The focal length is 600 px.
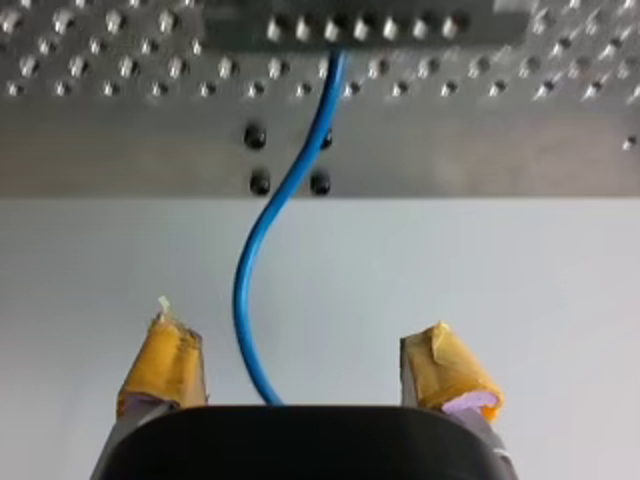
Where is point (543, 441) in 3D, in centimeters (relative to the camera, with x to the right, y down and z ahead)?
(13.7, 12.4, 37.5)

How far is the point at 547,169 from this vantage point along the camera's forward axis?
0.962 ft

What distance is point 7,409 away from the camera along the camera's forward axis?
34.9 centimetres

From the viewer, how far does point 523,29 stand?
0.773 feet

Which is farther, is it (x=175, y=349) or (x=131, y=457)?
(x=175, y=349)

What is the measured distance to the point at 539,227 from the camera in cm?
33.2

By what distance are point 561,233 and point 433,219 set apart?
7.2 cm

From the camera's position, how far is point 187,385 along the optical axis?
0.116 meters

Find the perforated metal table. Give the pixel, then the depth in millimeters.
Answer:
(17,151), 276 millimeters

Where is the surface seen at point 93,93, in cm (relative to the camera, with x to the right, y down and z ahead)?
(-9.6, -6.2, 25.2)

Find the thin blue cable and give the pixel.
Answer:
(243,279)

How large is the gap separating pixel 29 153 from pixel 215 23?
0.374ft

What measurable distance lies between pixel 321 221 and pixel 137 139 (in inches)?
4.12

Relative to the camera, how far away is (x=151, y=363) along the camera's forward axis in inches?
4.64

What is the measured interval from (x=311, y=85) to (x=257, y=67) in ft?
0.078

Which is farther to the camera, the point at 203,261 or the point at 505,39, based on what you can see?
the point at 203,261

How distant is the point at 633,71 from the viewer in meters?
0.251

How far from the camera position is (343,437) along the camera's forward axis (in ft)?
0.261

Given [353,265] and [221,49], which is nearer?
[221,49]
